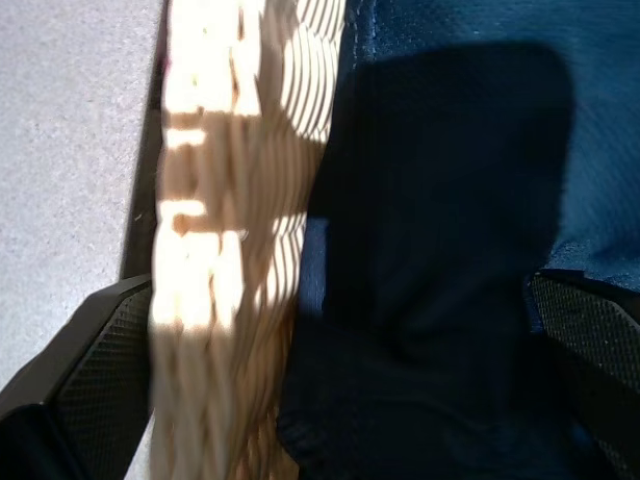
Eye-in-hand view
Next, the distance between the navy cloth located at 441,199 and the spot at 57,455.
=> About 0.094 meters
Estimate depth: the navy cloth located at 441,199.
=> About 0.104 meters
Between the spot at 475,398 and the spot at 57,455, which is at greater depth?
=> The spot at 475,398
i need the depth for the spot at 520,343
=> About 0.100 meters
